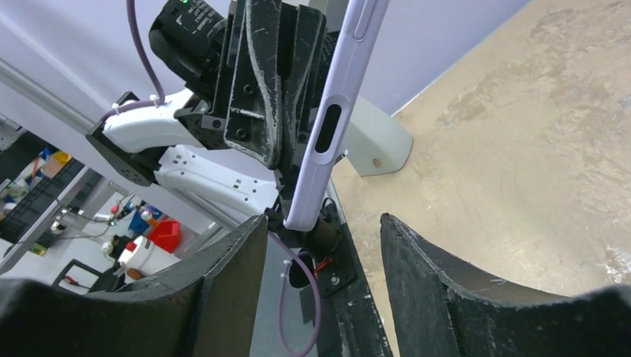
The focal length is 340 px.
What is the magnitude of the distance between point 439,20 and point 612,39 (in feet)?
1.053

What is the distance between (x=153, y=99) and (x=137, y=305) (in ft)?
1.415

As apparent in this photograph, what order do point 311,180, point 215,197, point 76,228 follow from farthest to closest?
point 76,228 > point 215,197 > point 311,180

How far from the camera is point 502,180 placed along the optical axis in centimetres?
46.9

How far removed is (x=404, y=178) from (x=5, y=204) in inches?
121.37

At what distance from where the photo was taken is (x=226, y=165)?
0.844m

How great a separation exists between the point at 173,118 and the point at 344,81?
336mm

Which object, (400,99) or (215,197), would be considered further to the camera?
(400,99)

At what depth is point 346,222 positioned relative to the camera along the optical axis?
2.139 ft

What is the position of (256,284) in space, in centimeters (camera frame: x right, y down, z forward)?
(-2.2, 4.0, 12.9)

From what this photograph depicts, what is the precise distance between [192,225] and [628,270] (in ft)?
3.660

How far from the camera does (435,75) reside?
0.788 meters

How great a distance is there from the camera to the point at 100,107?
81.5 centimetres

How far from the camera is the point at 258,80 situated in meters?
0.199

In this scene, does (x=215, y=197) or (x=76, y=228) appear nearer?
(x=215, y=197)

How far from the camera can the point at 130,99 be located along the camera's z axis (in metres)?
0.513

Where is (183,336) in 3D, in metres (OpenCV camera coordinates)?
(-0.025, 0.030, 0.066)

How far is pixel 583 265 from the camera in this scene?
1.126 ft

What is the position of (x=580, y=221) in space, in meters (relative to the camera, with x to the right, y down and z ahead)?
(0.295, 0.048, 0.371)

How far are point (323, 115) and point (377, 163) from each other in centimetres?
53.4

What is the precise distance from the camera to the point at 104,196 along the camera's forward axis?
3.614 ft

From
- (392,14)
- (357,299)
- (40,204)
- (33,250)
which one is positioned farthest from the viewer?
(40,204)

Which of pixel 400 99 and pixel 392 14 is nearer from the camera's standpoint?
pixel 392 14
